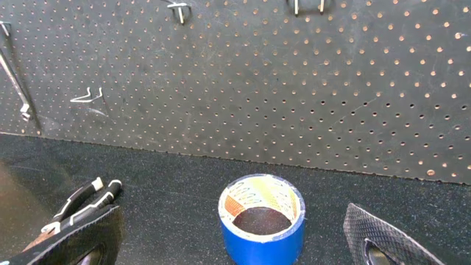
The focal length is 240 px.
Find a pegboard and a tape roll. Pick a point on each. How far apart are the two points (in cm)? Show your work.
Pegboard: at (331, 90), depth ≈ 31.5 cm
Tape roll: at (259, 190), depth ≈ 29.2 cm
Offset across the image ≈ 15.8 cm
Depth offset = 31.5 - 29.2 = 2.3 cm
Total distance = √(offset across the image² + depth offset²) = √(15.8² + 2.3²) = 16.0 cm
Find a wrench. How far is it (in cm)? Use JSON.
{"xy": [25, 109], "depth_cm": 51.5}
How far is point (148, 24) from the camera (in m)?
0.355
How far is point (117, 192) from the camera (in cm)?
35.0
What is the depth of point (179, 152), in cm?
43.6
